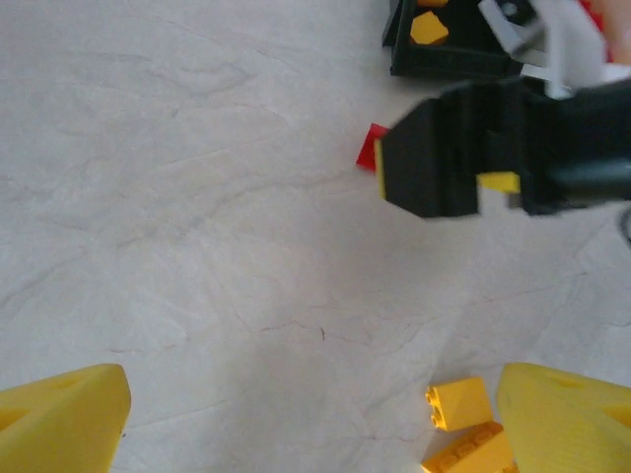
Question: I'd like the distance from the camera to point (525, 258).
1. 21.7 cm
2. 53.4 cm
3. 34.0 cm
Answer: 3.

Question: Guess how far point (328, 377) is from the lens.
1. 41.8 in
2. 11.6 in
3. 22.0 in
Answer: 2.

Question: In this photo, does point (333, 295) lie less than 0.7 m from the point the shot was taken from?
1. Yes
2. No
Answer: 1.

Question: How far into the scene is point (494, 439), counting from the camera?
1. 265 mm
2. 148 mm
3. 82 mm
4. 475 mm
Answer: 1.

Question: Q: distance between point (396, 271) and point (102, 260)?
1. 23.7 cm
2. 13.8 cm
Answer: 1.

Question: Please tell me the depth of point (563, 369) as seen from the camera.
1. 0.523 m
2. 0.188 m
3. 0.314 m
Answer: 3.

